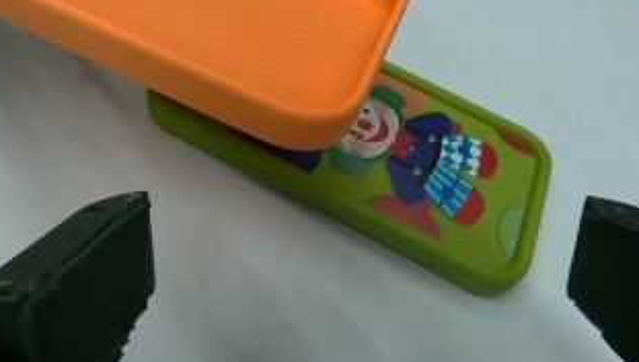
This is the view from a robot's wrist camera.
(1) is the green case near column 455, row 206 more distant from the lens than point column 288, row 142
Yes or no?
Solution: yes
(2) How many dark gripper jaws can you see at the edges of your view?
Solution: You can see two dark gripper jaws, one on each side.
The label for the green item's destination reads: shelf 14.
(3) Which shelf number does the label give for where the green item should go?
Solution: The label says it should go on shelf 14.
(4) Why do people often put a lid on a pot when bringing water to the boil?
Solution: A lid traps heat and steam, so the water boils faster.
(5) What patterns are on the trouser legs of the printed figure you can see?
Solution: One leg has blue and white diamonds, and the other has blue stripes.
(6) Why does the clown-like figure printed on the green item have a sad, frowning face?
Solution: The printed figure isn't frowning; it has a big smile.
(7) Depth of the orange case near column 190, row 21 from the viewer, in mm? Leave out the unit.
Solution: 111
